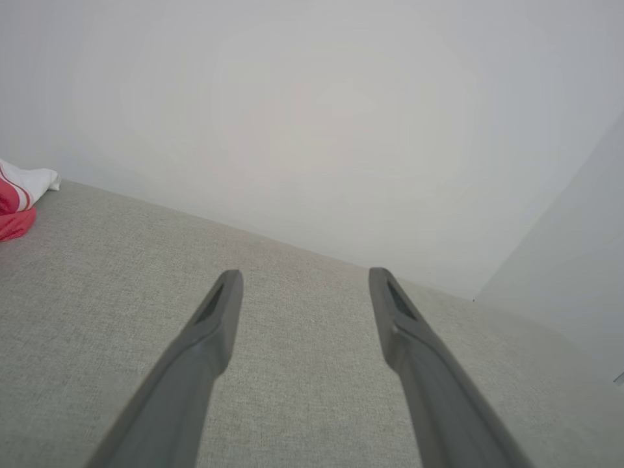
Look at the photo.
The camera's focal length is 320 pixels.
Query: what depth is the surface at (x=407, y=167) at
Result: Roughly 55.0 centimetres
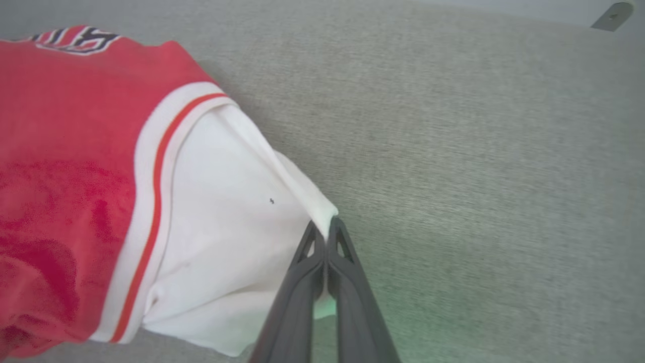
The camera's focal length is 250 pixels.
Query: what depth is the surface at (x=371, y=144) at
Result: Roughly 15.1 centimetres
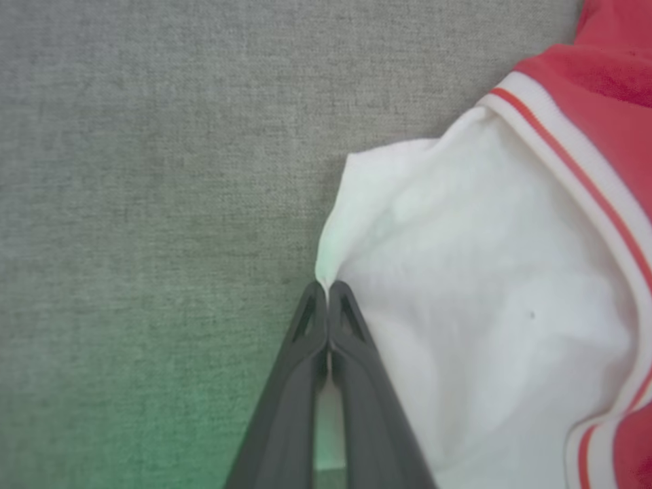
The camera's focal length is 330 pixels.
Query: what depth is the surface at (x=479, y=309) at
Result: Roughly 9.7 centimetres
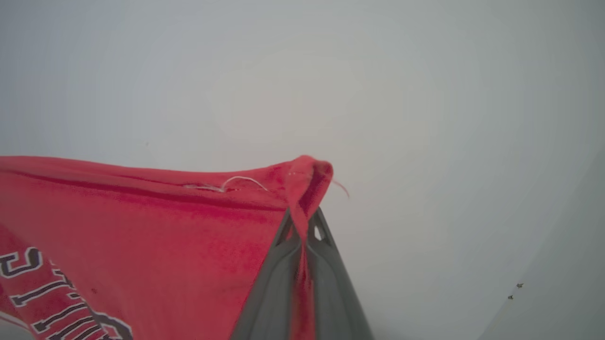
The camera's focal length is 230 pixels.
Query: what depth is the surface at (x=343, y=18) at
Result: Roughly 34.6 centimetres
